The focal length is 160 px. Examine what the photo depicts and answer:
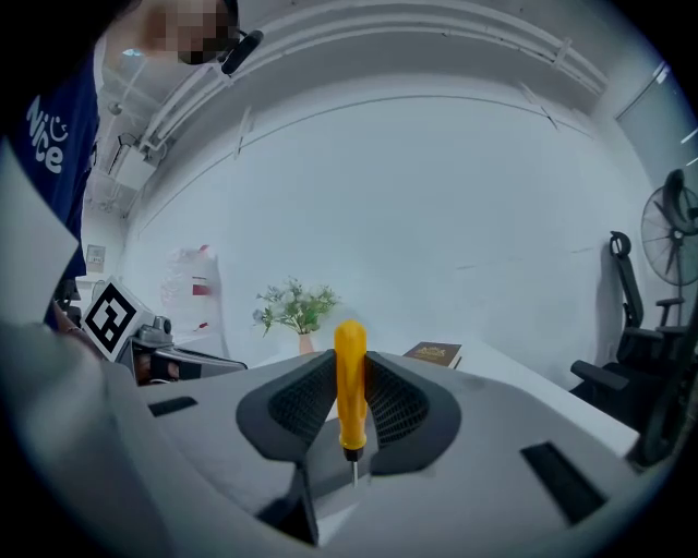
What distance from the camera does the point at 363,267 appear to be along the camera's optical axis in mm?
679

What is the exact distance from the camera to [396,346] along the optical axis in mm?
617

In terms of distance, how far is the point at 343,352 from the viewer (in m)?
0.098

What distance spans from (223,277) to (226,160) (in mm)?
1010

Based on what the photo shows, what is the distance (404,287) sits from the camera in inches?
24.93

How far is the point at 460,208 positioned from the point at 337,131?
802mm

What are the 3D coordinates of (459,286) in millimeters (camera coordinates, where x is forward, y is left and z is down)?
(581, -432, 50)

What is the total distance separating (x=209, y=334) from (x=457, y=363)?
122.0 cm

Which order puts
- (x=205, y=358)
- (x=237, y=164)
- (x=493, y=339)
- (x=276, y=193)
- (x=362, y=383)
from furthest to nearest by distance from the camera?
(x=237, y=164)
(x=276, y=193)
(x=493, y=339)
(x=205, y=358)
(x=362, y=383)

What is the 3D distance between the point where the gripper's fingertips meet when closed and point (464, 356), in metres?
0.583

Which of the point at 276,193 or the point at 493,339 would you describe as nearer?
the point at 493,339

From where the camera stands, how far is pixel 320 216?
750 mm

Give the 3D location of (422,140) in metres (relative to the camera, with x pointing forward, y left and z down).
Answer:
(0.665, -0.370, -0.684)

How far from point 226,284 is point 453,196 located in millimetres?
1297

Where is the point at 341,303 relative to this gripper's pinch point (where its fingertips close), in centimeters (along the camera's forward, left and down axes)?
(58.1, 2.9, 7.4)

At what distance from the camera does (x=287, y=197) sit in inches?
31.89

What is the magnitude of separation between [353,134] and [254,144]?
79.5 centimetres

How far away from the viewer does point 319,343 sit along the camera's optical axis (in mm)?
696

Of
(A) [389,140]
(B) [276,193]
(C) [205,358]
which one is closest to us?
(C) [205,358]

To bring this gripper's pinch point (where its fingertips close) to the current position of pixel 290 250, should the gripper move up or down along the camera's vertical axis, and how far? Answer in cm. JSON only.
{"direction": "up", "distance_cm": 16.7}

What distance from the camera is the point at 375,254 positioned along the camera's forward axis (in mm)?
673

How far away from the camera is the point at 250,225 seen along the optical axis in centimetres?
85.8

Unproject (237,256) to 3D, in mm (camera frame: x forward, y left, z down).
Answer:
(862, 670, -100)

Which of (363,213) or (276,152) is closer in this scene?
(363,213)

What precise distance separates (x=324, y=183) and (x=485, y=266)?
2.720 feet

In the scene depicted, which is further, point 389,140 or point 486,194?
point 389,140

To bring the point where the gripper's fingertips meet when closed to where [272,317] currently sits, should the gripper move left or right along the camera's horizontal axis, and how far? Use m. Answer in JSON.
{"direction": "left", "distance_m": 0.262}
